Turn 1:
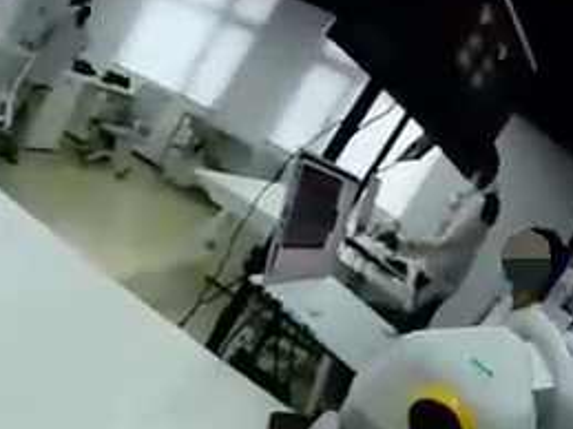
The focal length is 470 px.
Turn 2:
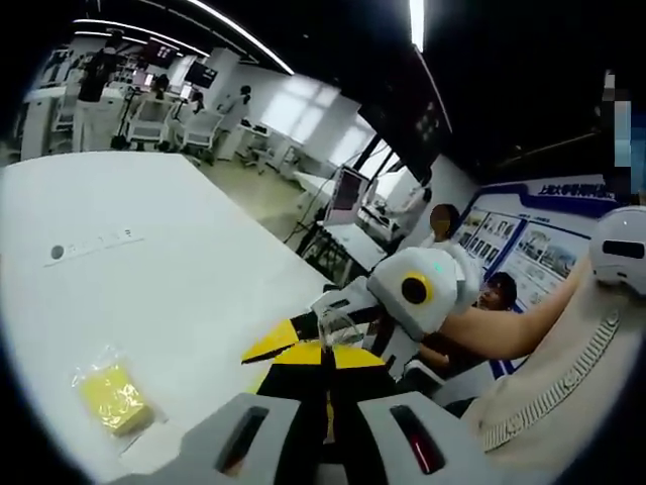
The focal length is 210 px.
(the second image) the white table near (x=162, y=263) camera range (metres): 0.36
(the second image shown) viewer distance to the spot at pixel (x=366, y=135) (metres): 4.34
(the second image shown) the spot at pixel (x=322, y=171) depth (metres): 4.58
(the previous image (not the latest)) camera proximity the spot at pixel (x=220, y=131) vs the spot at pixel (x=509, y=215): spot at pixel (x=509, y=215)
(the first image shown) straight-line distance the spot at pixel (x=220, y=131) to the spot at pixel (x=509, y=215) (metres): 3.03
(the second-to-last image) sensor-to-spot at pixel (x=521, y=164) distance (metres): 4.22
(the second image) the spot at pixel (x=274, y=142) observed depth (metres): 4.55
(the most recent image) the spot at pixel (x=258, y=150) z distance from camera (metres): 4.20
